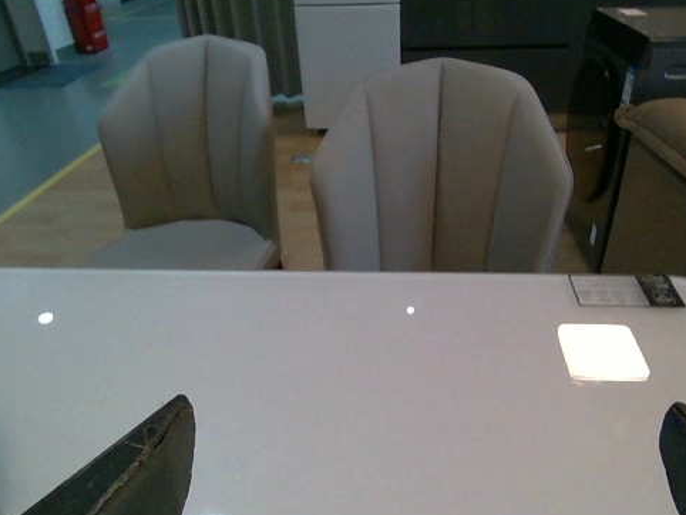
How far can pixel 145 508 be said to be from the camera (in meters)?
0.08

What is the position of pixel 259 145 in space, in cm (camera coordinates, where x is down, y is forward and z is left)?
(-24.8, 129.9, 18.4)

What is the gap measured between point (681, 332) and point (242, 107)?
3.207ft

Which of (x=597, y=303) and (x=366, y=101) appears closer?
(x=597, y=303)

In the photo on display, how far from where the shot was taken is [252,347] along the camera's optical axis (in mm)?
699

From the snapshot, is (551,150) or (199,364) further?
(551,150)

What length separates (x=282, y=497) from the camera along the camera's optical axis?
49.7 centimetres

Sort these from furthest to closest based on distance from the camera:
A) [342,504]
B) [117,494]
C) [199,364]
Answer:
[199,364] → [342,504] → [117,494]

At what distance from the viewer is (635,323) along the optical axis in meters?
0.69

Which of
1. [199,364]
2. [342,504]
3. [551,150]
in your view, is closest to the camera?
[342,504]

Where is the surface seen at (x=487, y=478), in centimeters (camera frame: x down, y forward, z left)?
(20.4, 50.4, -13.3)

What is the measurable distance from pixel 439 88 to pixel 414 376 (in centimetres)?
58.8

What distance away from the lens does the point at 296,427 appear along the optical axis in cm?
57.4

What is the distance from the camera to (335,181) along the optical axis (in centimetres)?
102.9

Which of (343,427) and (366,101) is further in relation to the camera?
(366,101)

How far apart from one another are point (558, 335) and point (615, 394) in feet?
0.37

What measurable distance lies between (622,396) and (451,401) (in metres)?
0.19

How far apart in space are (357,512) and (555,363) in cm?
29.9

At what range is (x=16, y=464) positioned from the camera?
545 millimetres

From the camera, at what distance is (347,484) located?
1.665 ft

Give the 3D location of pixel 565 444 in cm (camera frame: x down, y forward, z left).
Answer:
(18.4, 53.3, -21.9)

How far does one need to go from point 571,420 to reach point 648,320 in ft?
0.73

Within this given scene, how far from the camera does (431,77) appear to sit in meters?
1.02
